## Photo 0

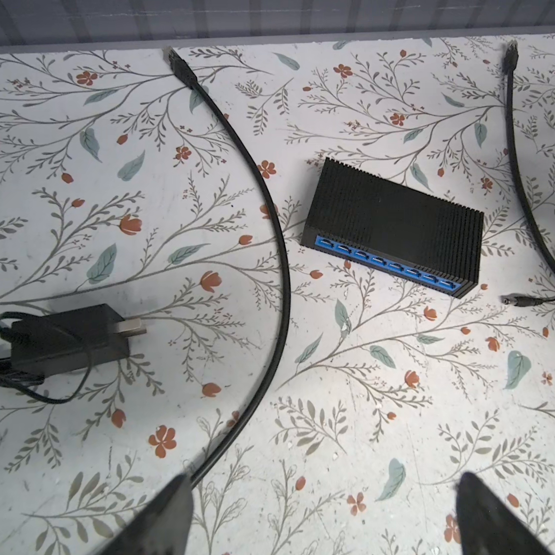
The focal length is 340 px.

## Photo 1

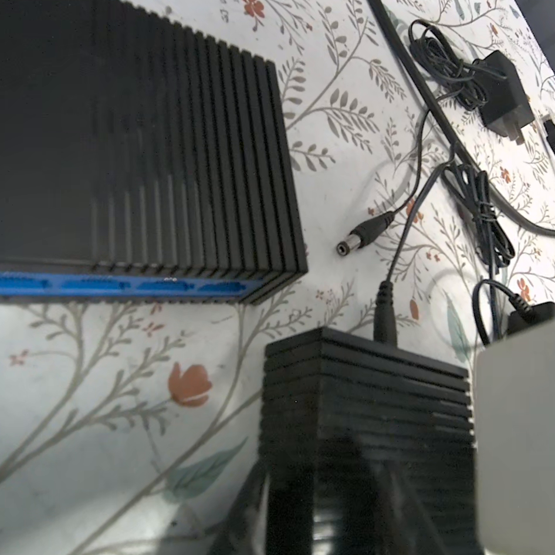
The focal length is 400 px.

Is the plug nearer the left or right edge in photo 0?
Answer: left
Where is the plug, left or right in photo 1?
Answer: right
